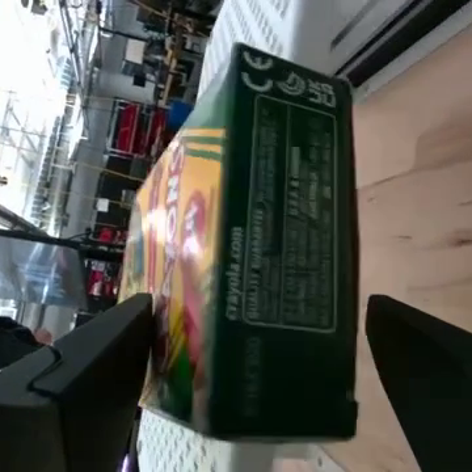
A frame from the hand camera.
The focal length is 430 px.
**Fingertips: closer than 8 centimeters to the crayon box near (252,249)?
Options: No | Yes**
Yes

